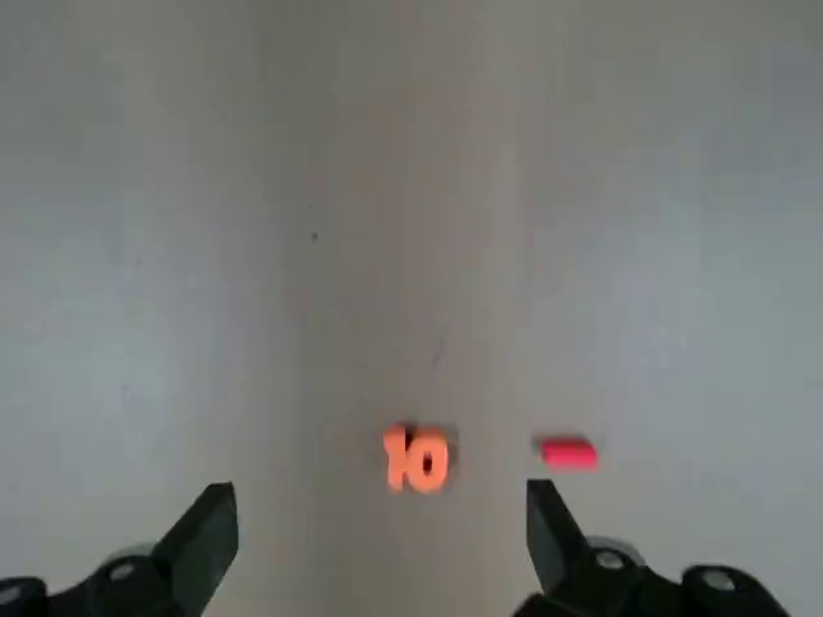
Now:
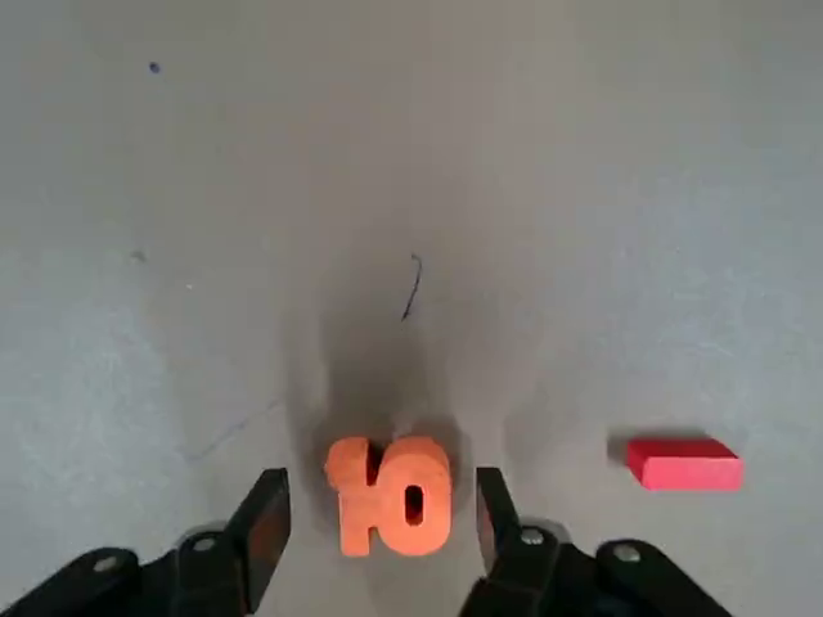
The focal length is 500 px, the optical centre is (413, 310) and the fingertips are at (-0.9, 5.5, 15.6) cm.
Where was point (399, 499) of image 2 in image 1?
[420, 461]
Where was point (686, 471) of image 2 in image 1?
[570, 458]
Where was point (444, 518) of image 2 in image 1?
[442, 472]
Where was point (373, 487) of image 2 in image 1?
[408, 454]
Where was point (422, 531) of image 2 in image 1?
[431, 477]
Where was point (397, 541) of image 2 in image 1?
[417, 481]
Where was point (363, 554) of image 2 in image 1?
[399, 485]
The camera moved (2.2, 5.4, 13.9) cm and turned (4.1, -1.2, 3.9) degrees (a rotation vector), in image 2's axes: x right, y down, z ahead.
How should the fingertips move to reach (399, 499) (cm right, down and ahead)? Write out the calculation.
In image 1: (420, 461)
Lens distortion: small
Without the rotation = (420, 461) rotated by (-4.1, 1.2, -3.9) degrees = (443, 500)
Parallax in x = 443 - 399 = 44 px
Pixels from centre = 443 - 413 = 30 px
Depth = (focal length * move right - pixels from centre * move ahead) / parallax = (500 * 2.2 - 30 * 13.9) / 44 = (1100 - 417) / 44 = 683 / 44 = 15.5 cm
Right of the camera = (x - centre x) * depth / focal length = (399 - 413) * 15.5 / 500 = -0.4 cm
Down from the camera = (y - centre y) * depth / focal length = (499 - 310) * 15.5 / 500 = 5.9 cm
From the fingertips = (right, down, depth) - fingertips = (-0.4, 5.9, 15.5) - (-0.9, 5.5, 15.6) = (0.5, 0.4, -0.1) cm
Between the fingers? yes
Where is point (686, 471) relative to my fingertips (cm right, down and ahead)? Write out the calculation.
In image 1: (570, 458)
Lens distortion: small
Without the rotation = (570, 458) rotated by (-4.1, 1.2, -3.9) degrees = (597, 487)
Parallax in x = 597 - 686 = -89 px
Pixels from centre = 597 - 413 = 184 px
Depth = (focal length * move right - pixels from centre * move ahead) / parallax = (500 * 2.2 - 184 * 13.9) / (-89) = (1100 - 2557.6) / (-89) = -1457.6 / (-89) = 16.4 cm
Right of the camera = (x - centre x) * depth / focal length = (686 - 413) * 16.4 / 500 = 9.0 cm
Down from the camera = (y - centre y) * depth / focal length = (471 - 310) * 16.4 / 500 = 5.3 cm
From the fingertips = (right, down, depth) - fingertips = (9.0, 5.3, 16.4) - (-0.9, 5.5, 15.6) = (9.9, -0.2, 0.8) cm
Between the fingers? no
